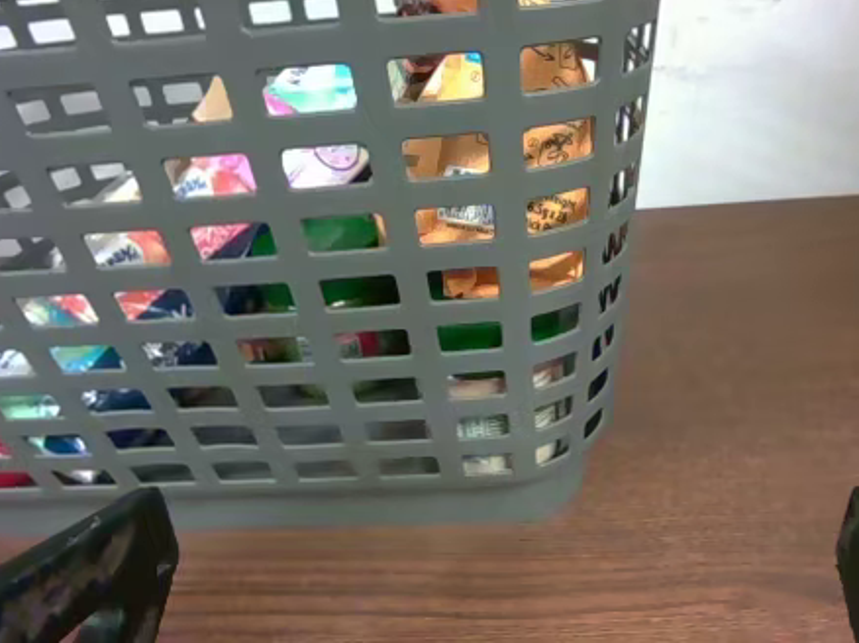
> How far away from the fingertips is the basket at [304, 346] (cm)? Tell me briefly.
Distance from the fingertips to the basket: 16.2 cm.
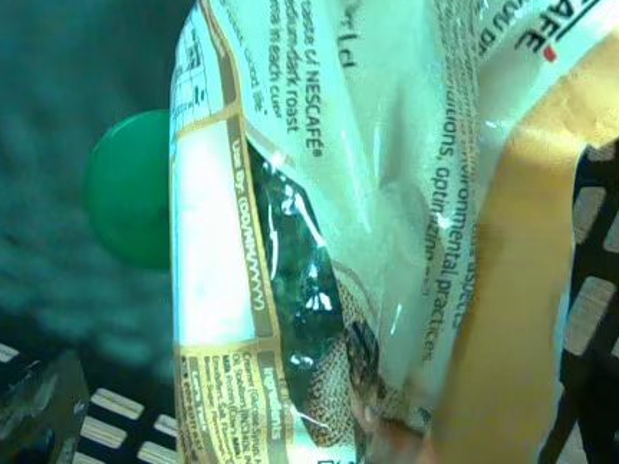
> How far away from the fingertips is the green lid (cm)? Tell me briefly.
Distance from the fingertips to the green lid: 12.6 cm.
